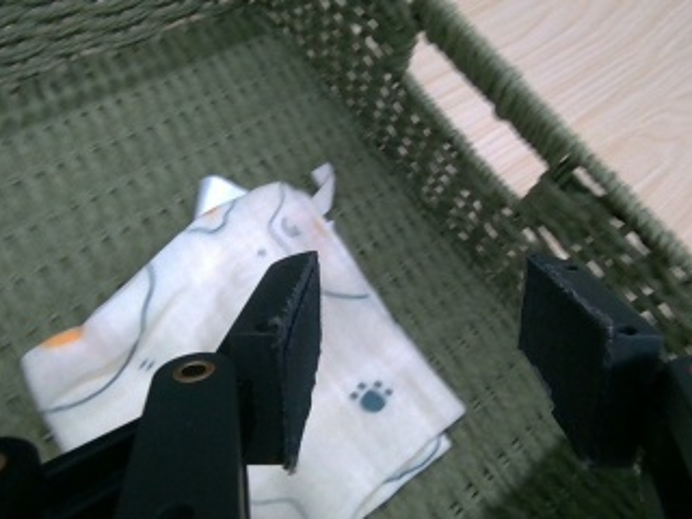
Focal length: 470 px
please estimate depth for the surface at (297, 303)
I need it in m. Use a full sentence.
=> The surface at (297, 303) is at a depth of 0.087 metres.
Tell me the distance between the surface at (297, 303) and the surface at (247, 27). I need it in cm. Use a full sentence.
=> The surface at (297, 303) and the surface at (247, 27) sit about 28.0 centimetres from each other.
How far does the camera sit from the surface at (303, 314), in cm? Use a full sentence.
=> The range from the camera to the surface at (303, 314) is 8.9 centimetres.
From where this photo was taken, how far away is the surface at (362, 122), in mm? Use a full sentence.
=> The surface at (362, 122) appears at a camera distance of 279 millimetres.
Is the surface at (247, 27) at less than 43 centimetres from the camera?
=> yep
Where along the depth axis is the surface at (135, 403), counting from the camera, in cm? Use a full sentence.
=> From where the picture was taken, the surface at (135, 403) is about 20.5 centimetres away.
